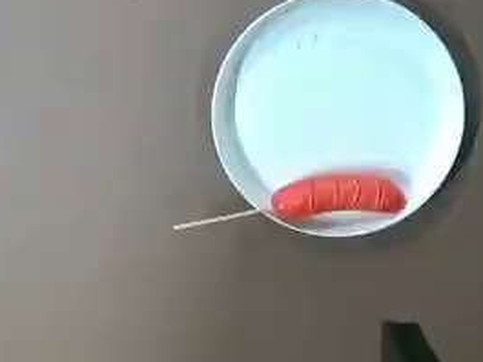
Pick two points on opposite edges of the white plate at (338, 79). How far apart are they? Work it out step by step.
Real size ≈ 18.4 cm
Opposite edges: (212, 113), (463, 113)
Size in the image = 463 − 212 = 251 px
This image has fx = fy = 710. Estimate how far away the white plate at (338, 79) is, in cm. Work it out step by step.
Distance from the camera = focal length × real size / size in the image = 710 × 18.4 / 251 = 52.0 cm
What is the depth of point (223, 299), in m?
0.561
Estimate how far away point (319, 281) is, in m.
0.553
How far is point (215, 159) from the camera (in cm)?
54.7
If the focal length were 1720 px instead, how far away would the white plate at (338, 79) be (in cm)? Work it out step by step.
Distance from the camera = focal length × real size / size in the image = 1720 × 18.4 / 251 = 126.1 cm
